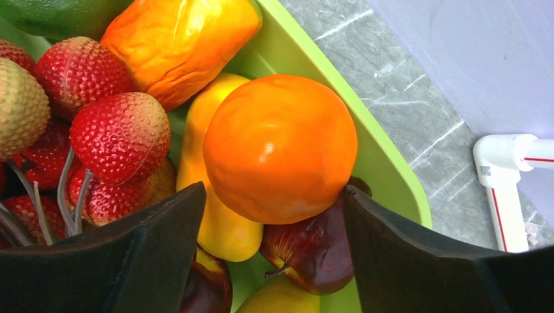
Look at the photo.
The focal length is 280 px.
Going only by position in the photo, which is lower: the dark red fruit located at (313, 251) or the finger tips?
the dark red fruit located at (313, 251)
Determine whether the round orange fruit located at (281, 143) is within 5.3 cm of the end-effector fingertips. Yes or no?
yes
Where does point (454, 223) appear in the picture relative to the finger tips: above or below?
below
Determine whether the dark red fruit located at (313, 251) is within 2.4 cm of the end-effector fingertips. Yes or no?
no
